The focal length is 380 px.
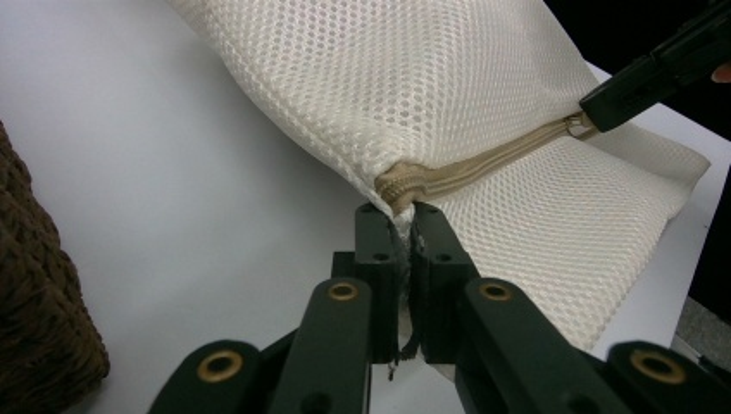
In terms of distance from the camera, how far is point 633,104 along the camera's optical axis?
0.221 meters

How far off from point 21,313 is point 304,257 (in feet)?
0.323

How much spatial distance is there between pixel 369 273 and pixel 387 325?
0.012 metres

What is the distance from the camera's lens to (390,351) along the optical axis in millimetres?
79

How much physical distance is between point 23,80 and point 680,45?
32.9cm

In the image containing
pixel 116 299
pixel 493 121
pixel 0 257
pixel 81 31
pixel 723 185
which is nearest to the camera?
pixel 0 257

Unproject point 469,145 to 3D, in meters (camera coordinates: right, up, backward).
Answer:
(0.043, 0.026, -0.156)

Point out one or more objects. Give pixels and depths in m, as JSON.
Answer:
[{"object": "zipper", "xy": [483, 168], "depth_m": 0.169}]

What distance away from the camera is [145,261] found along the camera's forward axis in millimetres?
141

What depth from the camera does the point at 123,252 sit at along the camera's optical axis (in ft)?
0.460

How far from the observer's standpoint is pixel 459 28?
158 millimetres

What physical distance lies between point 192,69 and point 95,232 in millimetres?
123

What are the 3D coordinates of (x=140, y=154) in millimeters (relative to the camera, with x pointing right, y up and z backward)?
(-104, 24, -171)

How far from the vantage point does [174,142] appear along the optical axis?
0.182 m

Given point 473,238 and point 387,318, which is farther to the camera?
point 473,238

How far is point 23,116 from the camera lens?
0.551 ft

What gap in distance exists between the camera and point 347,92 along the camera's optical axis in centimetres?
12.5

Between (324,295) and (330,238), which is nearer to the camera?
(324,295)
